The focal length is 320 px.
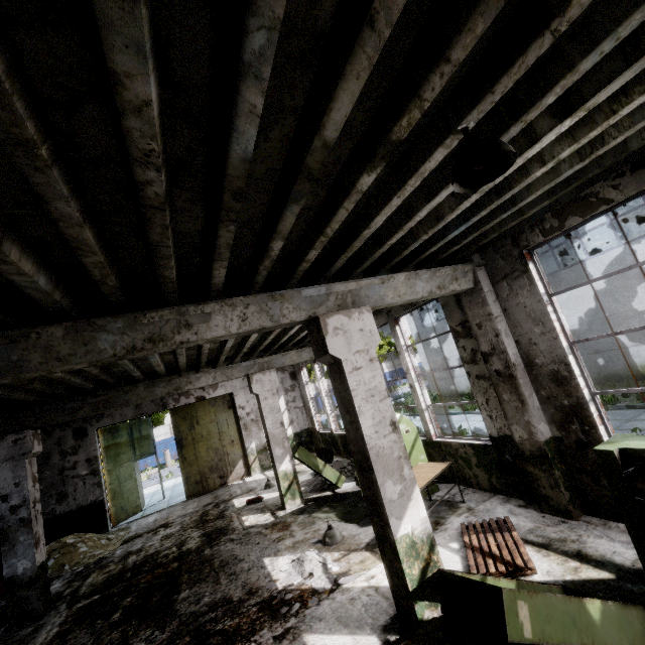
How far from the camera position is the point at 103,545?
1046cm

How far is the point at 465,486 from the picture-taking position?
7223 mm

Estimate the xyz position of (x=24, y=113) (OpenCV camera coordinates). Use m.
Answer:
(-1.31, -0.92, 1.42)

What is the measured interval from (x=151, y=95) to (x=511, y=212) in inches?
170

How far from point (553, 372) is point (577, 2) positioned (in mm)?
4787

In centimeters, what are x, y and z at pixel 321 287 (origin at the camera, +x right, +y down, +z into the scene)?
(-1, -48, 441)

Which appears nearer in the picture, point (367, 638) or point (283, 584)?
point (367, 638)

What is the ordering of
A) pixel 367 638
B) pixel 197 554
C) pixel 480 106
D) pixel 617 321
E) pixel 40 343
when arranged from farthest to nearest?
1. pixel 617 321
2. pixel 197 554
3. pixel 367 638
4. pixel 40 343
5. pixel 480 106

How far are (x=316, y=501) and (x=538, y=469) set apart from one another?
586 cm

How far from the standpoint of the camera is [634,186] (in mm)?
3834

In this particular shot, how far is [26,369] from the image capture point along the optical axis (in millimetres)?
3158

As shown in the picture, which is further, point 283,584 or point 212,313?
point 283,584

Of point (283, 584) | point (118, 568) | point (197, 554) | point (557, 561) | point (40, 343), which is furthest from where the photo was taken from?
point (118, 568)

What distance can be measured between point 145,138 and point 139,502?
1663 centimetres

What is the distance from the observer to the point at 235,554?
7.18 m

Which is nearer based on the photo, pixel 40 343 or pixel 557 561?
pixel 40 343

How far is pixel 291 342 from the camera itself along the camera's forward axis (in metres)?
9.71

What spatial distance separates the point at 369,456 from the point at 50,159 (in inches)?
158

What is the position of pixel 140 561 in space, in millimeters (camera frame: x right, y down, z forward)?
(-4724, 6216, 8375)

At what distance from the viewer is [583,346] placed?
13.5 m

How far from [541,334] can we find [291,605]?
5.71 m

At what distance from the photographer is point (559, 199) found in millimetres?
4527

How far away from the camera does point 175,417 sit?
14.4 m
